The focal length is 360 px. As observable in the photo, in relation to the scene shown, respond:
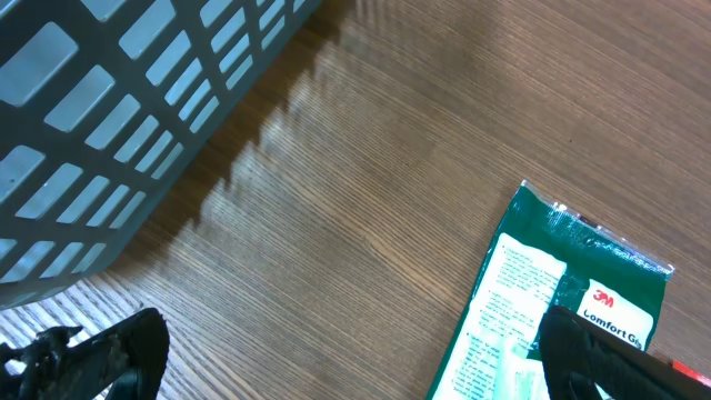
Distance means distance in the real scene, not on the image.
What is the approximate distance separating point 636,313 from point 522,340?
92mm

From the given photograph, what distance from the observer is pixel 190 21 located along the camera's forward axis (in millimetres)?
162

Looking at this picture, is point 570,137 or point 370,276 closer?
point 370,276

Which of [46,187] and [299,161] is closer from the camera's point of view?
[46,187]

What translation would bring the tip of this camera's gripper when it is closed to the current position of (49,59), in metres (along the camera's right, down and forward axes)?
(-0.097, -0.079, 0.019)

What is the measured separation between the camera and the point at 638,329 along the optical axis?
0.260 meters

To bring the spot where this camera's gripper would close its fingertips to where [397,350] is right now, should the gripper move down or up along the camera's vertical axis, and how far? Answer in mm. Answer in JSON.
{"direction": "down", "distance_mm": 73}

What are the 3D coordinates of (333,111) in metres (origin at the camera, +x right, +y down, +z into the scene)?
(-0.018, -0.072, 0.290)

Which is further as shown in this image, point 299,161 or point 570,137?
point 570,137

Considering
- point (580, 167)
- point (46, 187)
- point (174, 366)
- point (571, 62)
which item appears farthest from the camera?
point (571, 62)

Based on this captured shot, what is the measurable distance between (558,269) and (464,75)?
172mm

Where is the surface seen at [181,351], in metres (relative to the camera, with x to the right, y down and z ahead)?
(-0.121, 0.104, 0.246)

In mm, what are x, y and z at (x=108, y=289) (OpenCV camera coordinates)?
(-175, 63, 252)

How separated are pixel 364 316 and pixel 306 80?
0.625 ft

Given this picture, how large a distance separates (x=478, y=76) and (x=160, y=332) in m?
0.300

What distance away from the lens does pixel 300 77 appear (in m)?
0.295

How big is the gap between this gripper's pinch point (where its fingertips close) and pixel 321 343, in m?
0.173

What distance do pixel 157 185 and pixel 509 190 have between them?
0.838ft

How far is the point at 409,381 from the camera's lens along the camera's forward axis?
25.2 centimetres

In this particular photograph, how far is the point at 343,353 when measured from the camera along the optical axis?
0.829 ft

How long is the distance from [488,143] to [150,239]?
0.270m

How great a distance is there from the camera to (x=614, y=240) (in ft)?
0.912

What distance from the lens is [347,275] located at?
264 millimetres

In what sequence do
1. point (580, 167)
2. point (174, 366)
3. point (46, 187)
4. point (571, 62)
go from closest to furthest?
point (46, 187) < point (174, 366) < point (580, 167) < point (571, 62)

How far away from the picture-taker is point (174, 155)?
0.226 m

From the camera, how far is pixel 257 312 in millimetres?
255

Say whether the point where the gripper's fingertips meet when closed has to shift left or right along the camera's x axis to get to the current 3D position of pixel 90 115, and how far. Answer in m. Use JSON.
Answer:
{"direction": "left", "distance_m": 0.105}
